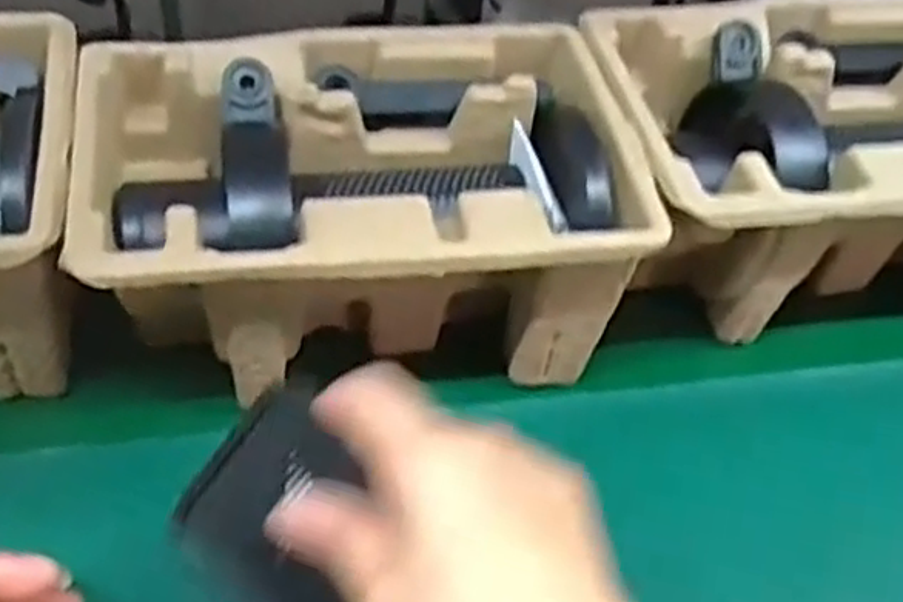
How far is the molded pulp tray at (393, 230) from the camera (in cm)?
43.9
